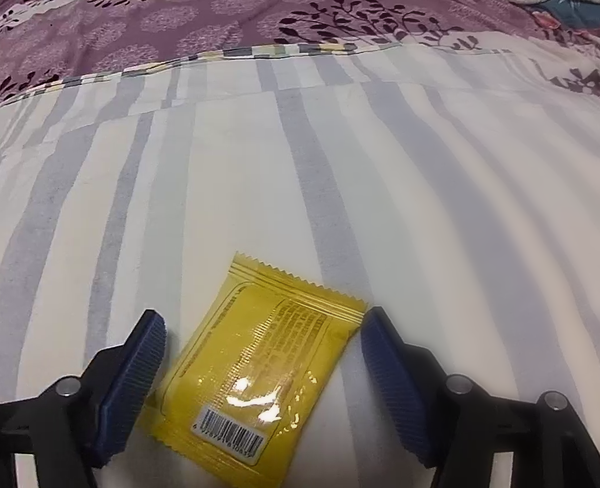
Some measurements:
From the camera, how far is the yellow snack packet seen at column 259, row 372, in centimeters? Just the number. 10.7
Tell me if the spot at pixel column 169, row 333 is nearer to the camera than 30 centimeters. yes
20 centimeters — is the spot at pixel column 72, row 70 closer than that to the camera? no
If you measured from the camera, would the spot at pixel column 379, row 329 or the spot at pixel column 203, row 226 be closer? spot at pixel column 379, row 329
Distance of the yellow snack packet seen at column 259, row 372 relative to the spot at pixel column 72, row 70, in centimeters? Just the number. 48.9
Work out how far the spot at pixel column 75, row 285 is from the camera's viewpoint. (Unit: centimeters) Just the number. 13.7
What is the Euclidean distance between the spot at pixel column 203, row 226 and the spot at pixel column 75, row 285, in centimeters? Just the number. 6.6
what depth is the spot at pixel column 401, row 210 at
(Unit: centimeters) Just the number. 16.3
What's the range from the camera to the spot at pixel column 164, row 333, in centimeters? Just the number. 11.4
